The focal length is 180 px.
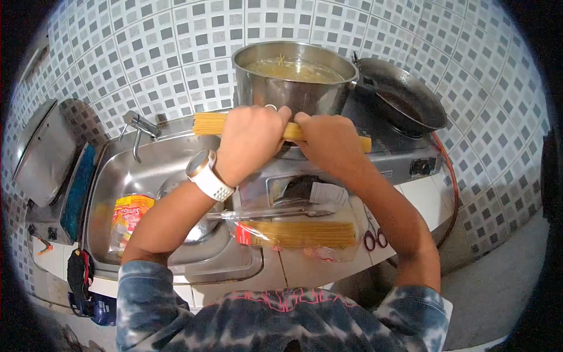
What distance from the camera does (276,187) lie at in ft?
1.22

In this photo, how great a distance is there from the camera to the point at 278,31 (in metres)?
0.40

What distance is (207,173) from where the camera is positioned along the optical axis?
0.18 metres

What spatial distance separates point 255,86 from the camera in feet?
1.09

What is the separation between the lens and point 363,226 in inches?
15.39

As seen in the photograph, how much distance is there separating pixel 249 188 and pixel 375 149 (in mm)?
327

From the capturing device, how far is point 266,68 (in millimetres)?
390

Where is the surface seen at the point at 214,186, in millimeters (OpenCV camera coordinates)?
(-70, 10, 187)

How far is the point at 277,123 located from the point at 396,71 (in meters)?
0.67

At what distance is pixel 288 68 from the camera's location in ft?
1.30

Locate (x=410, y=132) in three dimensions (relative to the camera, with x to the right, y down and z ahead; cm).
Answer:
(43.4, -14.7, 47.1)

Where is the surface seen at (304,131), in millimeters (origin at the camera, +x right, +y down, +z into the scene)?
(32, -58, 227)

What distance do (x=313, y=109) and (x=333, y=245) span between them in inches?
11.67

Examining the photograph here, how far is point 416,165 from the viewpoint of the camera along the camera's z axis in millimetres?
444

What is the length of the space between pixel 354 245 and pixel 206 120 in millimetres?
379

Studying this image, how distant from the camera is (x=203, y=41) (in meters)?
0.37

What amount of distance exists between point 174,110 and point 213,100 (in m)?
0.15

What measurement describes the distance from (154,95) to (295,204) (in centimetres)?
56.3
